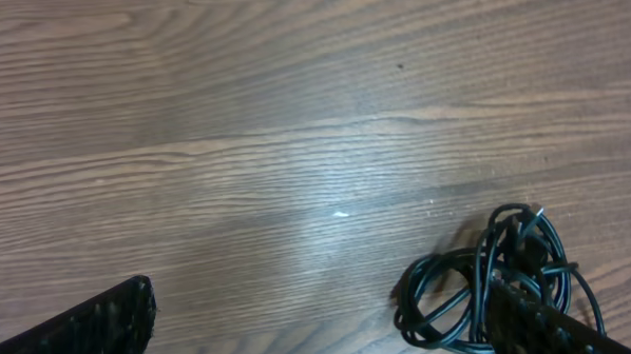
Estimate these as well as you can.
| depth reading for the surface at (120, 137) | 0.283 metres. |
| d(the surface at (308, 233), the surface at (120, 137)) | 0.172 metres. |
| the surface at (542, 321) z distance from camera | 0.071 metres. |
